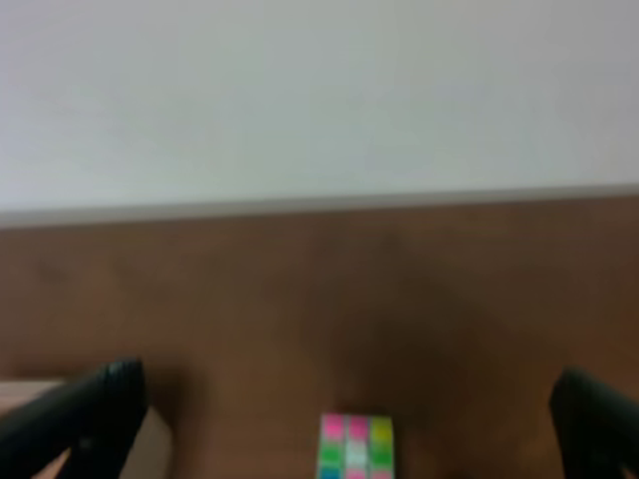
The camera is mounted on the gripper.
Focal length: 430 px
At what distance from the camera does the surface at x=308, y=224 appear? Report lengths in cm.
57.8 cm

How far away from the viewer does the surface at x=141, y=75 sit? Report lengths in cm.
44.7 cm

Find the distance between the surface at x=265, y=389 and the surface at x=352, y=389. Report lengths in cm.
8.3 cm

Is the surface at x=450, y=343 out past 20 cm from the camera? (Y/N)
Y

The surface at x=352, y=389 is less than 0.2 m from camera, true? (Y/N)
N

